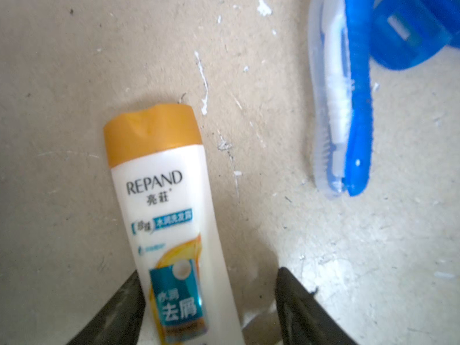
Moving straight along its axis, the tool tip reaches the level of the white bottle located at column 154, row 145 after 0.3 in.
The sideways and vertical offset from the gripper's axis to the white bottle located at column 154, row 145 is 0.9 in to the left and 2.5 in up.
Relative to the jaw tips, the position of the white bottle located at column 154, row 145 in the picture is higher.
